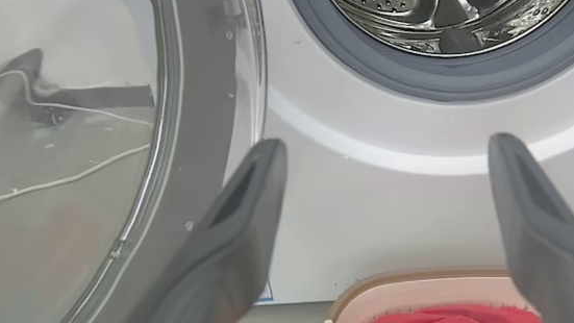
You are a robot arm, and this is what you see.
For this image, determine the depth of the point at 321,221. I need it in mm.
That's 588 mm.
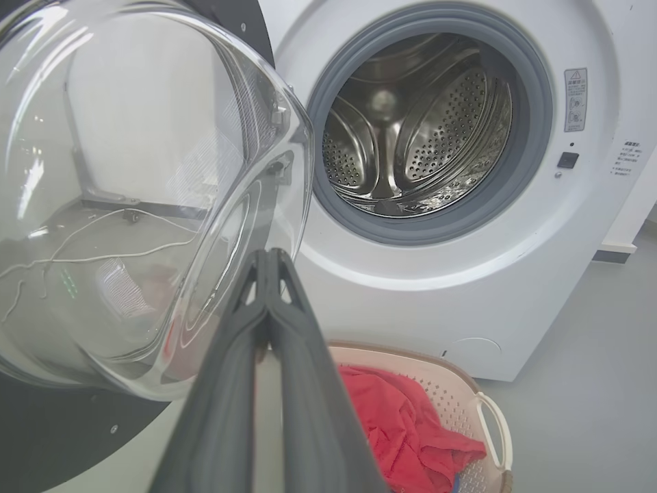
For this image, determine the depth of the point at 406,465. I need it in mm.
That's 497 mm.
